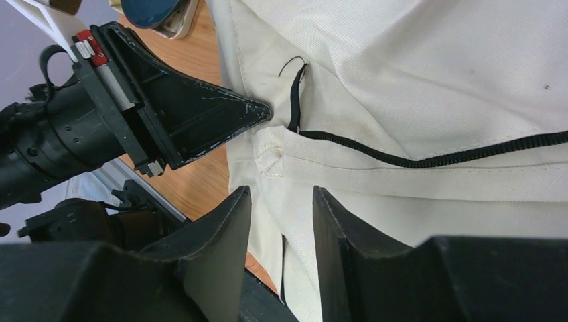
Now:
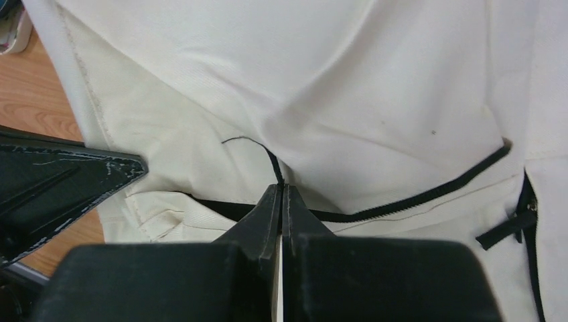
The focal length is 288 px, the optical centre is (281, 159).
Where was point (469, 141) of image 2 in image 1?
out of view
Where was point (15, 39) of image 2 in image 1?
[182, 26]
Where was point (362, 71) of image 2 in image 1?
[479, 22]
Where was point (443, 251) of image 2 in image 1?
on the gripper
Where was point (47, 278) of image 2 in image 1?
[181, 213]
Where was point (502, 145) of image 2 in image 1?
out of view
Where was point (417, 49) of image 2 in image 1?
out of view
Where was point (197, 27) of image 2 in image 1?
out of view
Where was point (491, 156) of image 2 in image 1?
out of view
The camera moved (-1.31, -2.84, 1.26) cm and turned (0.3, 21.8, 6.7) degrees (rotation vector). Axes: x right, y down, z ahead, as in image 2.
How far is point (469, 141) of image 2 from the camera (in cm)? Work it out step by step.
Same point in image 1: out of view, so can't triangulate
Depth ≈ 16.5 cm
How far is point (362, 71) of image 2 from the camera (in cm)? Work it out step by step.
Same point in image 1: (479, 22)
Lens distortion: small
Without the rotation = (479, 22) rotated by (-0.3, -21.8, -6.7) degrees = (332, 31)
Parallax in y = 31 − 71 = -40 px
Pixels from centre = 31 − 159 = -128 px
Depth = (focal length × move down − pixels from centre × move ahead) / parallax = (288 × (-2.84) − (-128) × 1.26) / (-40) = (-817.92 − (-161.28)) / (-40) = -656.64 / (-40) = 16.4 cm
